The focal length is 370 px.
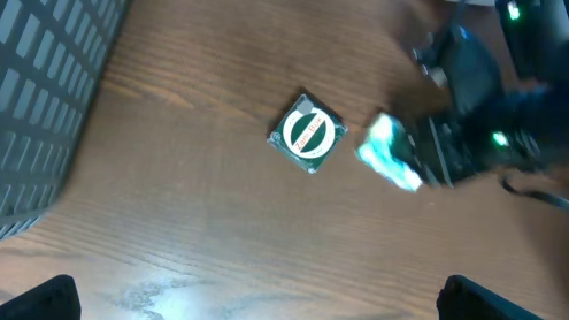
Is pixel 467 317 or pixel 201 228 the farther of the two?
pixel 201 228

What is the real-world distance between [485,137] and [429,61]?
0.277ft

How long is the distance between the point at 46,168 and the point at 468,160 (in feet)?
1.19

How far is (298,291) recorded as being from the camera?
0.41 m

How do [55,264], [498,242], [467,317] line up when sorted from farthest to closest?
[498,242]
[55,264]
[467,317]

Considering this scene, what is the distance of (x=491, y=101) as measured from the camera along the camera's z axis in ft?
1.03

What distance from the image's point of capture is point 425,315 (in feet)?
1.43

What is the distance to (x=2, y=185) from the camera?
24.0cm

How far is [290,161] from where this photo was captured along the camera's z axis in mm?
428

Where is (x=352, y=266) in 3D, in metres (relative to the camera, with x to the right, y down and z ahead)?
(0.076, 0.120, 0.428)

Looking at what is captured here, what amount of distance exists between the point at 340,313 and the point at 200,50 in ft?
1.11

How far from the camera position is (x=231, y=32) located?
43.3cm

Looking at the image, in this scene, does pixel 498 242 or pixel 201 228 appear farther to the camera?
pixel 498 242

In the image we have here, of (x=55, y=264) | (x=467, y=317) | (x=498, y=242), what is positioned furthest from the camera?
(x=498, y=242)

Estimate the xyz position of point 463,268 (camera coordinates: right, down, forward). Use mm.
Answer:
(208, 127, 448)

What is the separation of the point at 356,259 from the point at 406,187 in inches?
3.92

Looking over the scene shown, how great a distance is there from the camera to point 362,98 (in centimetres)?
44.9

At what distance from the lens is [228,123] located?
16.60 inches

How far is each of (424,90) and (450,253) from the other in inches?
7.66

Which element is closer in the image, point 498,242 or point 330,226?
point 330,226

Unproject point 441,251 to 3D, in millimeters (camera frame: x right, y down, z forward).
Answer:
(182, 106, 446)

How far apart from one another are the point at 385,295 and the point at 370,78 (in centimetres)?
25.1

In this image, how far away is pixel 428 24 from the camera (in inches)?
18.59
